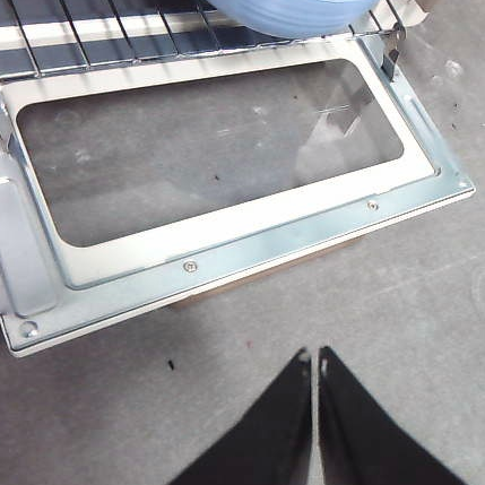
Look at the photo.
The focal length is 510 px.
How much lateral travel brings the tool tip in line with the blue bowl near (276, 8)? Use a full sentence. Laterally, the blue bowl near (276, 8) lies away from the gripper tips by 21 millimetres to the left.
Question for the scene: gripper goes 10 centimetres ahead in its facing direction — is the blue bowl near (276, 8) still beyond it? Yes
